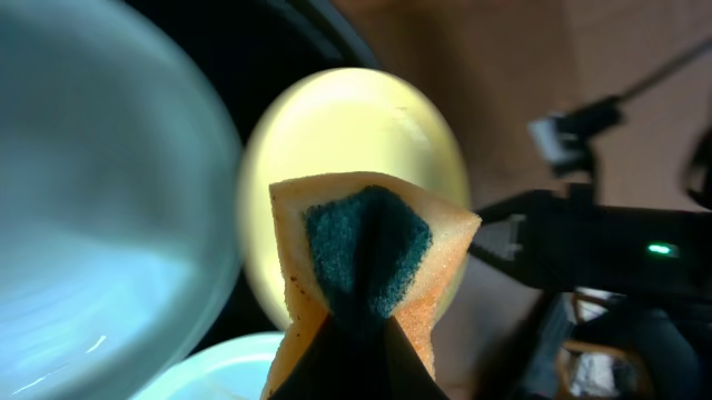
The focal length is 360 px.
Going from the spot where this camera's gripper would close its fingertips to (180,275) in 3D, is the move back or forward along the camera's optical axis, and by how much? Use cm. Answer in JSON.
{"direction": "forward", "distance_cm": 8.9}

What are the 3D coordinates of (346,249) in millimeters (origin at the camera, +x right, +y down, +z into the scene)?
(-3, 12, 87)

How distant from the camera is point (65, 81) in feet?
0.515

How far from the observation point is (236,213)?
20.4 cm

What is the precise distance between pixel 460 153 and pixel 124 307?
0.316 metres

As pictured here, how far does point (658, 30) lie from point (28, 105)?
837mm

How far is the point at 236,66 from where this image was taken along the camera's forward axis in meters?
0.212

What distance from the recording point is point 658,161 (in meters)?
0.690

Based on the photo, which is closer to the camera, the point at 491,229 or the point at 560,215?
the point at 560,215

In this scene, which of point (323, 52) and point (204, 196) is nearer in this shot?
point (204, 196)

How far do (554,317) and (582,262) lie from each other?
0.276 m

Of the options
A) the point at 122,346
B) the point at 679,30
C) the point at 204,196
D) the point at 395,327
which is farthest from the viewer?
the point at 679,30

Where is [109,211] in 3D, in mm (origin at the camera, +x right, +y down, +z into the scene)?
(-116, 5, 166)

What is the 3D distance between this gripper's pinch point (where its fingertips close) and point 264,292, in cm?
12.4

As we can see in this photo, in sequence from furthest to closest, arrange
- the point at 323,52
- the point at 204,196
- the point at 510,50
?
the point at 510,50 > the point at 323,52 > the point at 204,196

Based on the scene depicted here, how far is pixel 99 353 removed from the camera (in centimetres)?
15.9

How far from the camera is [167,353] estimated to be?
17.6 centimetres

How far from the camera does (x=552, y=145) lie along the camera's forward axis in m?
0.251

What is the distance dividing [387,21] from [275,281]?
241 mm

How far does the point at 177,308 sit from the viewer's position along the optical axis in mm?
182

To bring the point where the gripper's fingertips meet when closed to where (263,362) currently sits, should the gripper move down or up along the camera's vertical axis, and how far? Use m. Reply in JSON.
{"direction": "down", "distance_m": 0.060}

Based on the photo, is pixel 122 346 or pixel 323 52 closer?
pixel 122 346

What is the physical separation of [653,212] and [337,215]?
21.8cm

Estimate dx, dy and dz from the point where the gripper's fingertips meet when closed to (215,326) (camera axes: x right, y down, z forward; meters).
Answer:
(-0.077, 0.034, 0.100)

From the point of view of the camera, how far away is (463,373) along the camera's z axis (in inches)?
13.80

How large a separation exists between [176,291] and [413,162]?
7.35 inches

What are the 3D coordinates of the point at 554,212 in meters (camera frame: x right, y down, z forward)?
(0.122, 0.007, 0.225)
